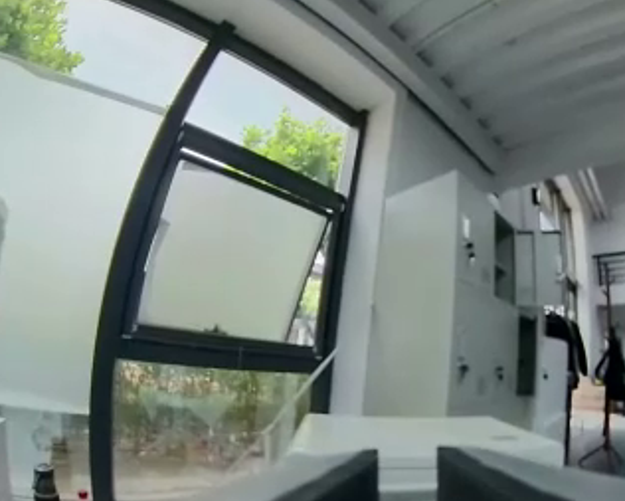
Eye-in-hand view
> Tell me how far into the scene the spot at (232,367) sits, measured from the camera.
Around 1162 millimeters.
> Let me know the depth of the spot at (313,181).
Around 1553 millimeters.
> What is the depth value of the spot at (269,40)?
Around 1484 millimeters.
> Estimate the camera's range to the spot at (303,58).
Around 1558 millimeters.
